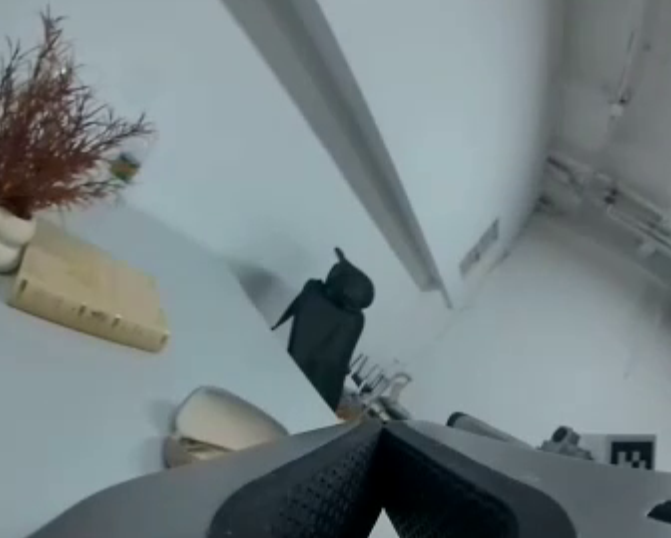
Measured from the camera, the closer of the point at (410,75) and the point at (590,229) is the point at (410,75).
The camera sees the point at (178,339) at a depth of 50.5 centimeters.
The camera sees the point at (438,75) at a depth of 100.9 centimeters.
